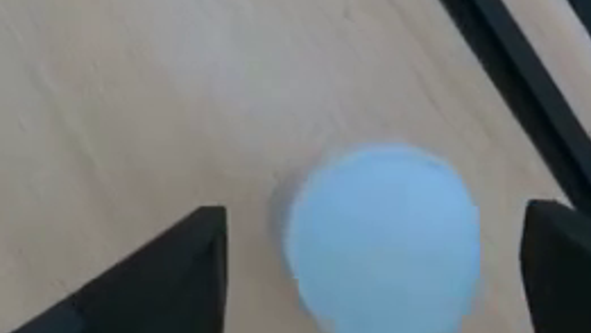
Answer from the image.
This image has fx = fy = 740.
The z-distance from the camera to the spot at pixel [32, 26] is 15.0 centimetres.
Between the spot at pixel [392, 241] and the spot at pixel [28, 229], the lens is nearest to the spot at pixel [392, 241].
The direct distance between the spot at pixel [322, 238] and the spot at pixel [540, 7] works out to 10.6 centimetres.
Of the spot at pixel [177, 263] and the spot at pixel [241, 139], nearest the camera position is the spot at pixel [177, 263].
